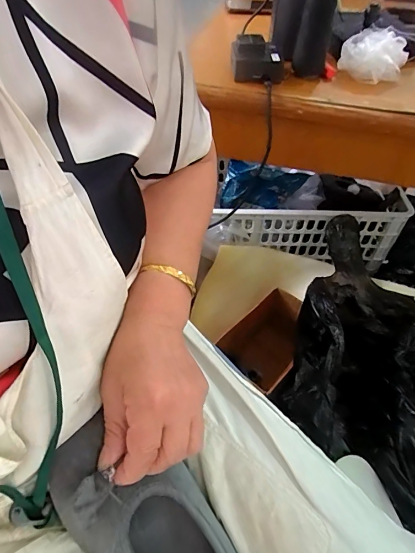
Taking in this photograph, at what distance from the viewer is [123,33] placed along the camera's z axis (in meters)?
0.19

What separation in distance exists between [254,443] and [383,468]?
0.962ft

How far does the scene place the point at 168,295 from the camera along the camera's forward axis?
329 millimetres

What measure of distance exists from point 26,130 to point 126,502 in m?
0.27

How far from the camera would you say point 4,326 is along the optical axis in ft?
0.69

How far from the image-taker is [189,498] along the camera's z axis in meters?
0.30

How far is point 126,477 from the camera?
274 millimetres

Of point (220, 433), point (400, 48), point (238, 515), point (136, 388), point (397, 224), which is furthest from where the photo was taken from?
point (397, 224)

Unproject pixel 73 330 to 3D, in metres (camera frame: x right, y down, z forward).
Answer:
(-0.085, 0.034, 0.236)

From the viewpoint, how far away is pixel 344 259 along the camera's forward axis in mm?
811

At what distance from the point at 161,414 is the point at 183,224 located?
0.17m

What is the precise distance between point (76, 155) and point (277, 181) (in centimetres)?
76.1

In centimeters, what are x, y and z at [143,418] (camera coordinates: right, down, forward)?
(-4.5, 9.9, 26.1)

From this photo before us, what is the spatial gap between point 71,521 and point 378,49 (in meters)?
0.69

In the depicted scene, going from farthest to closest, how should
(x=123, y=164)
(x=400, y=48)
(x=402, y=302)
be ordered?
(x=402, y=302), (x=400, y=48), (x=123, y=164)

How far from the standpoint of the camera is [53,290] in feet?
0.70

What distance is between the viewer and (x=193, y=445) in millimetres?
285

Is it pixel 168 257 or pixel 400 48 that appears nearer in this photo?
pixel 168 257

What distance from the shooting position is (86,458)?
29.6cm

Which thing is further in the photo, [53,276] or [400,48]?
[400,48]

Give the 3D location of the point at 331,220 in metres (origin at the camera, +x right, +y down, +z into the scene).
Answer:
(0.276, -0.124, 0.822)

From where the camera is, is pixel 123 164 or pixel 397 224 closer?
pixel 123 164

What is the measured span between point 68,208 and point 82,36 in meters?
0.09
